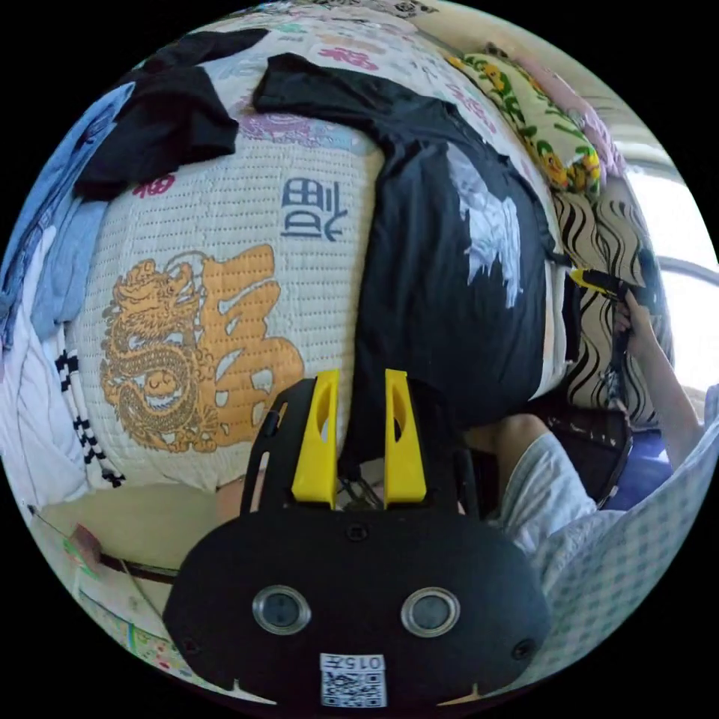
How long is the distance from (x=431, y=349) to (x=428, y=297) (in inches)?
2.75

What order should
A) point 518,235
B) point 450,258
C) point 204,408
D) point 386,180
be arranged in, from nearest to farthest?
point 204,408, point 386,180, point 450,258, point 518,235

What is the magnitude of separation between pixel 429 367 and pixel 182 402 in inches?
11.65

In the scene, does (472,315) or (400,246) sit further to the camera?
(472,315)

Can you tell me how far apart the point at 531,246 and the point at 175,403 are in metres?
0.77

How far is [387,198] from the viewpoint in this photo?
0.676 feet

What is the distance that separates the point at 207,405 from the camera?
16.7 cm

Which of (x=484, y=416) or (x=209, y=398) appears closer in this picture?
(x=209, y=398)

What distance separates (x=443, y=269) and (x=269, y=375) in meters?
0.26

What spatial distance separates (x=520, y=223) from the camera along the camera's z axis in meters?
0.37

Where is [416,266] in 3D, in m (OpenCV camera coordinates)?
(0.068, -0.128, 0.244)

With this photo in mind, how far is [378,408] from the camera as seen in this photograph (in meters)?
0.26

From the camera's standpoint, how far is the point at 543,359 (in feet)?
1.65

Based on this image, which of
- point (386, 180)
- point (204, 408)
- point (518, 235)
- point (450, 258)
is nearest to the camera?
point (204, 408)

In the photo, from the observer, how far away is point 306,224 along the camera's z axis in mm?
182

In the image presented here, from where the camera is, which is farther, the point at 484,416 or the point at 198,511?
the point at 484,416

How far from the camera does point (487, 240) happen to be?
0.30m

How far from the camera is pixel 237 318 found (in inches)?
6.81

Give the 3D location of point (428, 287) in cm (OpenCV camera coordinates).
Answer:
(8.7, -10.6, 25.8)

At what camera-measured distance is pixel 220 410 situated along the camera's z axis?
174 millimetres

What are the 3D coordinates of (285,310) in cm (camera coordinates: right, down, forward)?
(-7.3, -5.5, 19.0)

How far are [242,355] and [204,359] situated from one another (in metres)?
0.04
